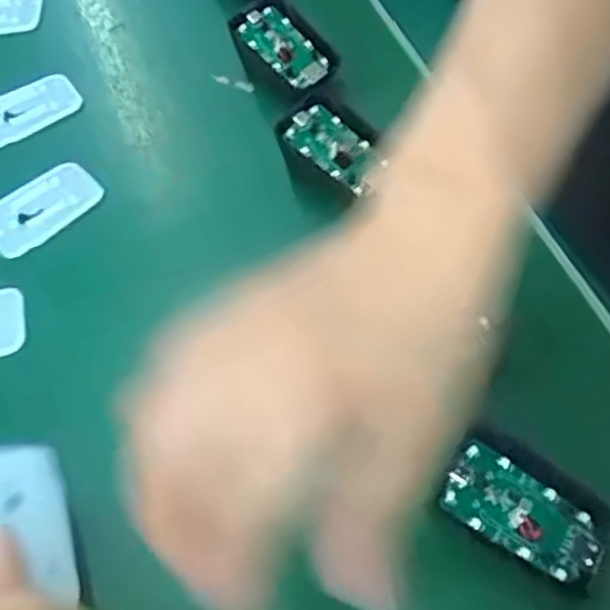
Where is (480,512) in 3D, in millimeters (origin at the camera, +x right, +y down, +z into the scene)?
(70, 82, 293)

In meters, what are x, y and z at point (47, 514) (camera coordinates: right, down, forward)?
(-0.104, 0.084, 0.294)

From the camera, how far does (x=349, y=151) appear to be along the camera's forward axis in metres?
0.408

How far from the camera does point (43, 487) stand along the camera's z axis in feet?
0.972

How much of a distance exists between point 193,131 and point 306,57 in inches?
3.36

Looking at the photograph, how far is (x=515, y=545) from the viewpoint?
29.0 centimetres

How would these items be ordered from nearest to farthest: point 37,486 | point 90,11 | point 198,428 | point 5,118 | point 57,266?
point 198,428 → point 37,486 → point 57,266 → point 5,118 → point 90,11

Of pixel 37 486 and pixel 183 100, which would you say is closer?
pixel 37 486

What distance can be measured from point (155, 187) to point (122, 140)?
0.138ft

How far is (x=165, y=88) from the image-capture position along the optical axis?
1.548 feet

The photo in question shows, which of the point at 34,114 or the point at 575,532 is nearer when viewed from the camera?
the point at 575,532

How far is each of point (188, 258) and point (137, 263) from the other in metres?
0.032

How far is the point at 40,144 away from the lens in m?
0.458

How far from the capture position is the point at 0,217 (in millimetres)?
421

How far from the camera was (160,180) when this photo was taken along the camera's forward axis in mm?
444

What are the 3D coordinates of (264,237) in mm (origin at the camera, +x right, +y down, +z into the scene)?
(-27, -44, 471)

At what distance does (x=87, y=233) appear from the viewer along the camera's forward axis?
42.5cm

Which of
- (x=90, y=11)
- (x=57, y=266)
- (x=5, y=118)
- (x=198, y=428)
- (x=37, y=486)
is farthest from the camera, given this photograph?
(x=90, y=11)

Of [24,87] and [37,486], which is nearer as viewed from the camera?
[37,486]

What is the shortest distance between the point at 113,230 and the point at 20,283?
0.061 meters

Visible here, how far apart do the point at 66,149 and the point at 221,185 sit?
100mm

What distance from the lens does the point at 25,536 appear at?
0.287 metres

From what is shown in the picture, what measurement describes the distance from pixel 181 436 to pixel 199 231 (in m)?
0.252
